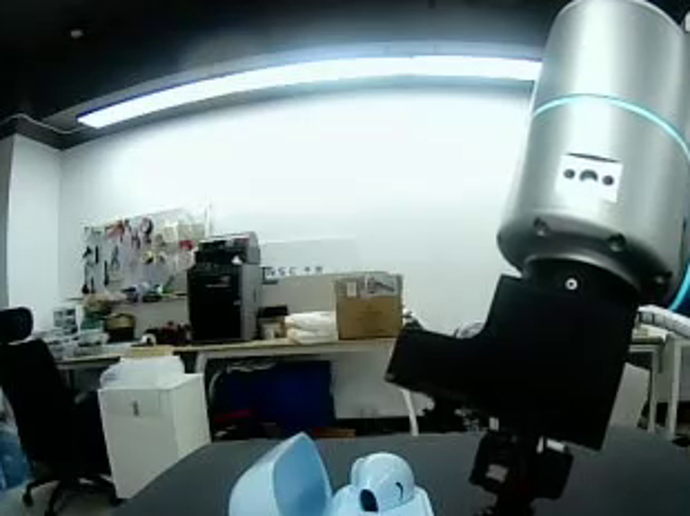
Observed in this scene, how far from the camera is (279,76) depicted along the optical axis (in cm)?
291.6

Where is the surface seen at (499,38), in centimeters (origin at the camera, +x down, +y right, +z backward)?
(-151.7, 94.9, -277.5)

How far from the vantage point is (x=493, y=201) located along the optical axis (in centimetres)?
308.0

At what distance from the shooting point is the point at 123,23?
2.974 meters

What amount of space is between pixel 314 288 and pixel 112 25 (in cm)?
261.1

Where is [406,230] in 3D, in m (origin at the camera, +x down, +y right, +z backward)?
(-0.191, 0.401, -3.125)

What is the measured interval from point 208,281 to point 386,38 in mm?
1908

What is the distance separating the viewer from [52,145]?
3494 mm

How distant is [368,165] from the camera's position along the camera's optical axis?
126.90 inches

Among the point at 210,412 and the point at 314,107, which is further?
the point at 314,107

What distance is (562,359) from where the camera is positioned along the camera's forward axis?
0.579 ft

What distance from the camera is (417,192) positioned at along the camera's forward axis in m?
3.153

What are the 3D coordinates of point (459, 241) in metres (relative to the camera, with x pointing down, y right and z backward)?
(-0.126, 0.751, -3.070)

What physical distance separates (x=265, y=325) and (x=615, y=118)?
2.759 meters

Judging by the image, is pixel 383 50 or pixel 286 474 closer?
pixel 286 474

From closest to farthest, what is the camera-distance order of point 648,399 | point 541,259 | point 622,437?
point 541,259 → point 622,437 → point 648,399

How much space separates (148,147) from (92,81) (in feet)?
2.478

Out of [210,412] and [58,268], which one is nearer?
[210,412]

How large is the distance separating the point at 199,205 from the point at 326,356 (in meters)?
1.452

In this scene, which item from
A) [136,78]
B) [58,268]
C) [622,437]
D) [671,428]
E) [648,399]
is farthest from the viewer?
[58,268]

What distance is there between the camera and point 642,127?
18.3 centimetres

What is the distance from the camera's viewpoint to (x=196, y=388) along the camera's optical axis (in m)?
2.280

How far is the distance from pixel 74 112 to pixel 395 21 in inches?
98.39
